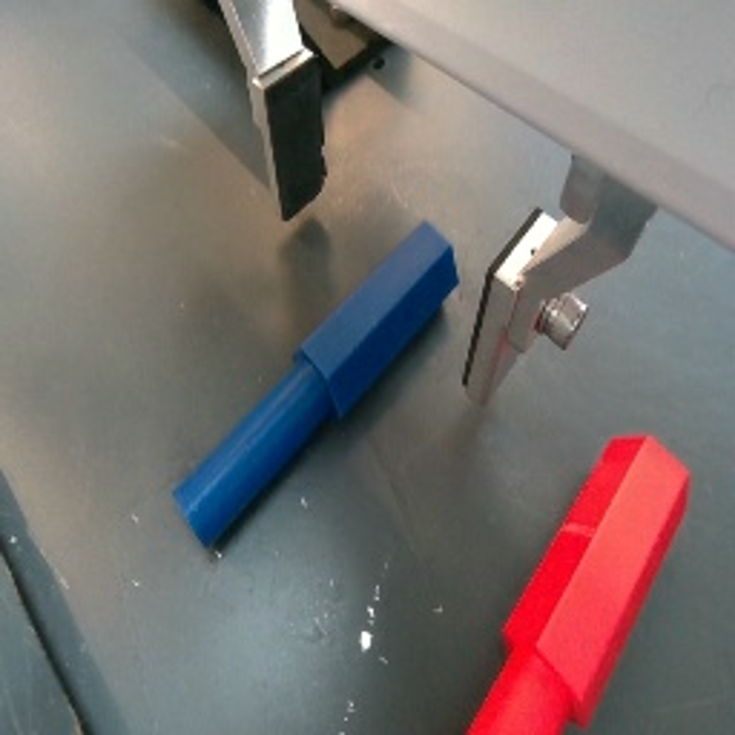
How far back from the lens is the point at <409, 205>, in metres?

0.18 m.

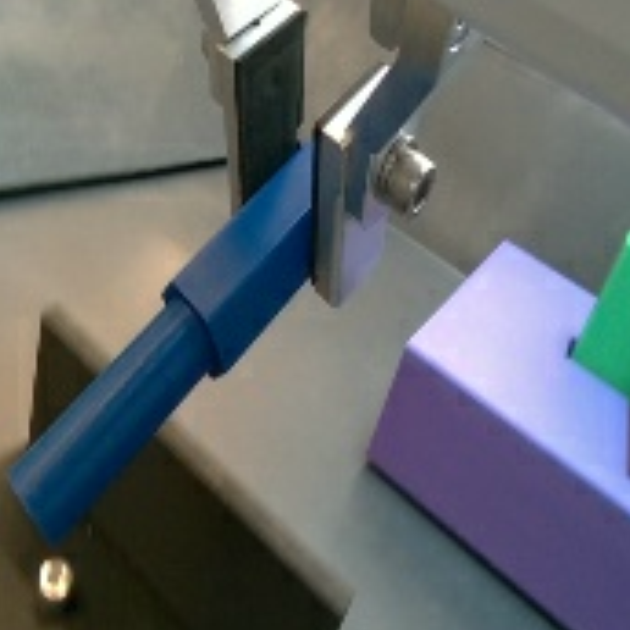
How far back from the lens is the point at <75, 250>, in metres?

0.32 m.

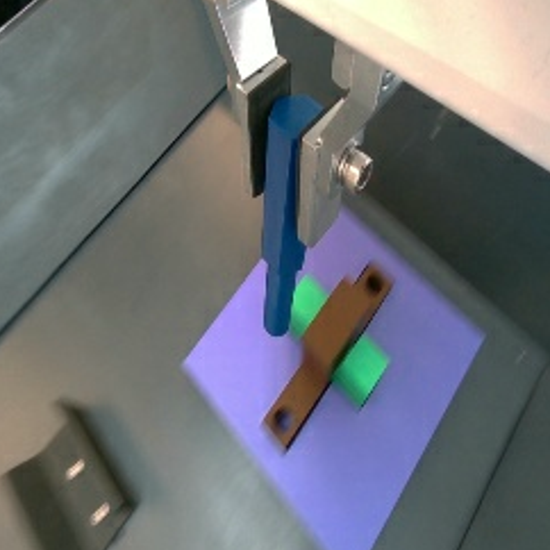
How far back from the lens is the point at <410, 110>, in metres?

0.40 m.

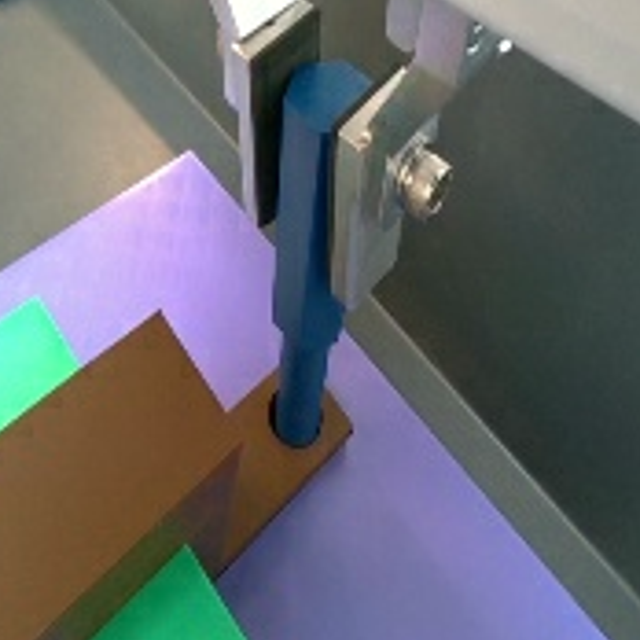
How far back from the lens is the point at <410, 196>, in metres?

0.12 m.

